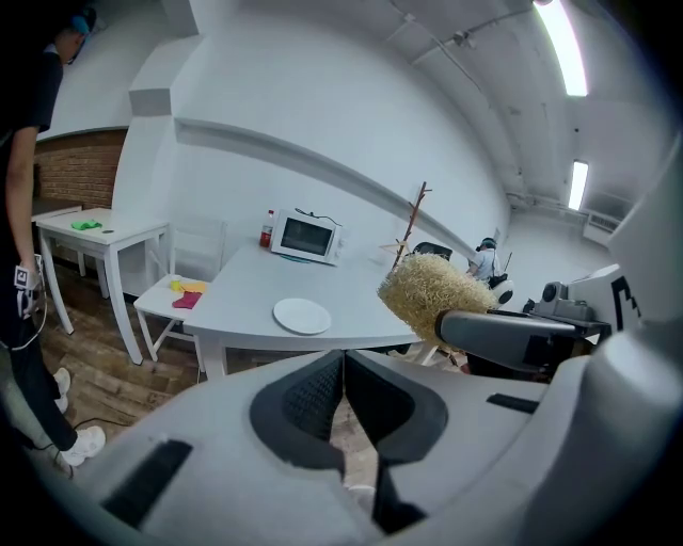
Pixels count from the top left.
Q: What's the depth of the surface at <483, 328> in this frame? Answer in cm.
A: 7.5 cm
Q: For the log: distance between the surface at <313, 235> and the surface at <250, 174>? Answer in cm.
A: 76.0 cm
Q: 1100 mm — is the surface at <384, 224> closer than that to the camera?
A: No
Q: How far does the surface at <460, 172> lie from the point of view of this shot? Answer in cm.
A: 160.3 cm
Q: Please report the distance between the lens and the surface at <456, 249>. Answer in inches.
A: 86.9 in
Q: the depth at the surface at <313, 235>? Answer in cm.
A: 89.2 cm
